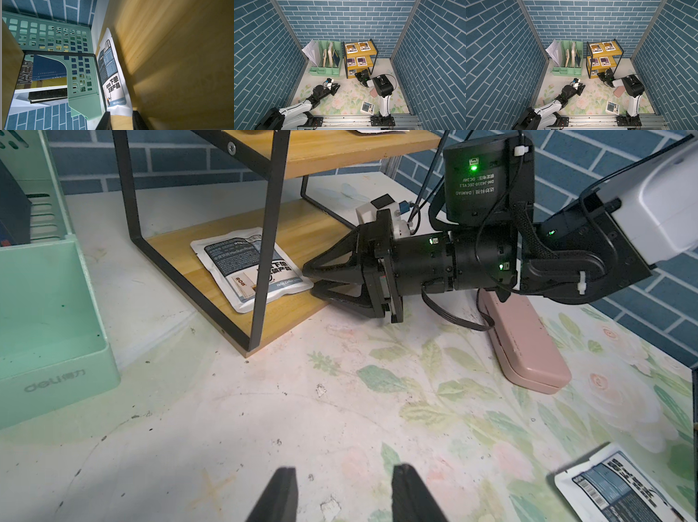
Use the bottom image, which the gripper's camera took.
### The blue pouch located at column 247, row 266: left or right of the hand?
left

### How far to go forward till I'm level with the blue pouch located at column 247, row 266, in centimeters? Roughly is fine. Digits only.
26

